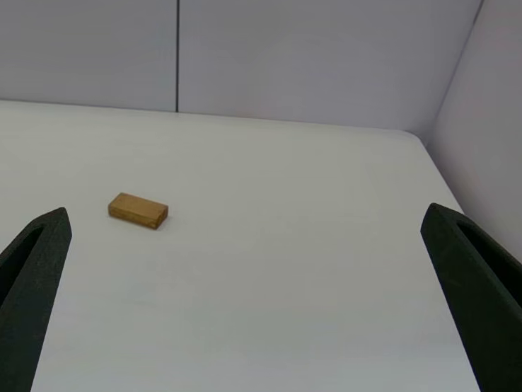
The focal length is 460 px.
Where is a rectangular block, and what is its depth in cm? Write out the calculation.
Pixel: (134, 209)
Opposite edges: (110, 202), (165, 218)
Apparent size = √((165 - 110)² + (218 - 202)²) = 57 px
Physical size ≈ 6.1 cm
Depth = focal length · physical size / apparent size = 460 · 6.1 / 57 = 49.2 cm
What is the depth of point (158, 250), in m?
0.45
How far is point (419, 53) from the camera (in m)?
0.60
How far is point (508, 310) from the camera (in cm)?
8.7
